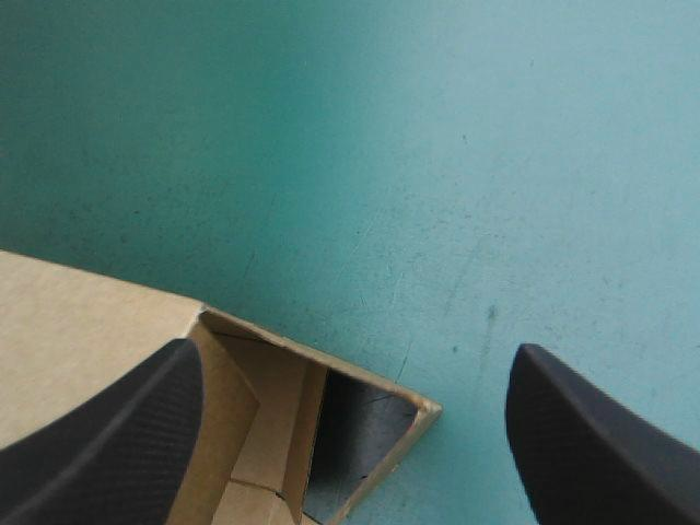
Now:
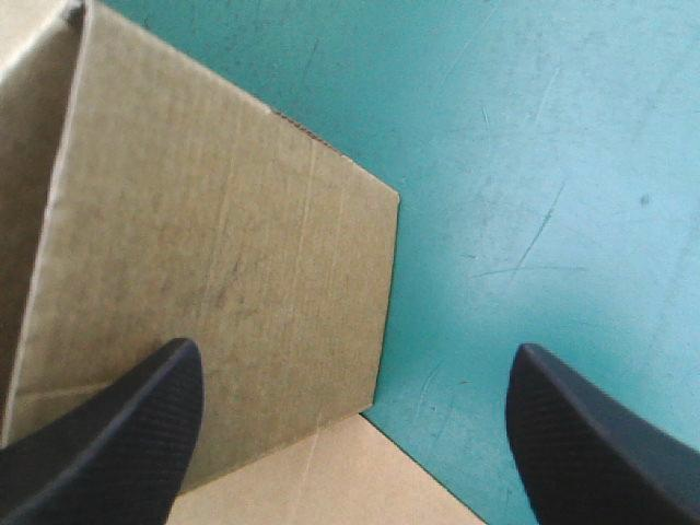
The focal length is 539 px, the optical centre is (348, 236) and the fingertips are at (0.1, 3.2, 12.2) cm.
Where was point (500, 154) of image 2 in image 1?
[374, 324]
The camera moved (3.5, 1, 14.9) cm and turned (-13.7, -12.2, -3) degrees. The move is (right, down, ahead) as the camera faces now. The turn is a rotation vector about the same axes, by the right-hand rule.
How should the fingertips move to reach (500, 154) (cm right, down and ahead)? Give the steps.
Same point in image 1: (374, 324)
Lens distortion: small
Corrected for the turn = (374, 324) rotated by (13.7, 12.2, 3) degrees = (490, 199)
Disparity in y = 199 − 154 = 45 px
Pixels from centre = 199 − 236 = -37 px
Depth = (focal length × move down − pixels from centre × move ahead) ÷ disparity = (539 × 1 − (-37) × 14.9) ÷ 45 = (539 − (-551.3)) ÷ 45 = 1090.3 ÷ 45 = 24.2 cm
Right of the camera = (x − centre x) × depth ÷ focal length = (500 − 348) × 24.2 ÷ 539 = 6.8 cm
Down from the camera = (y − centre y) × depth ÷ focal length = (154 − 236) × 24.2 ÷ 539 = -3.7 cm
Offset = (right, down, depth) − fingertips = (6.8, -3.7, 24.2) − (0.1, 3.2, 12.2) = (6.7, -6.9, 12.0) cm
Between the fingers? no
